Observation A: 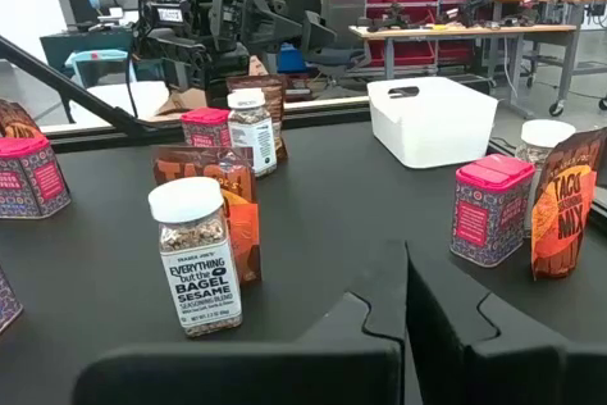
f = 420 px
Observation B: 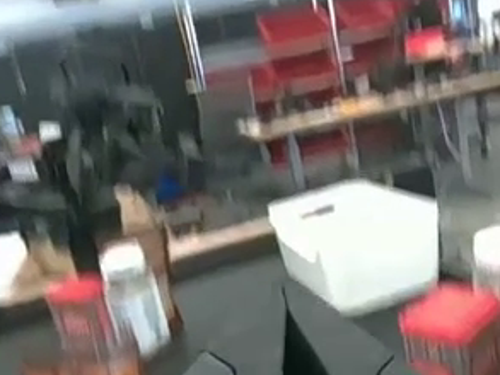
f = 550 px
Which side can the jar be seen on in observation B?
Left.

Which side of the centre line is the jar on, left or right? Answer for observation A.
Left.

